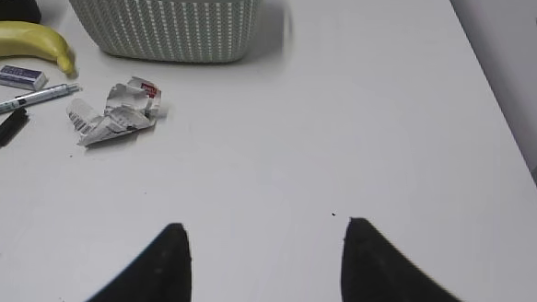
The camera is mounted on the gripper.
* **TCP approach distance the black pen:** 12.7 in.
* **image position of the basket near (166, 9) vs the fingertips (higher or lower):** Higher.
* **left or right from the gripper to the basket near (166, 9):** Left.
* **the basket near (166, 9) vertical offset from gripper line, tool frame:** Up by 1.0 in.
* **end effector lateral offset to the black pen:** Left by 9.3 in.
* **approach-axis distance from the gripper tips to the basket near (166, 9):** 14.3 in.
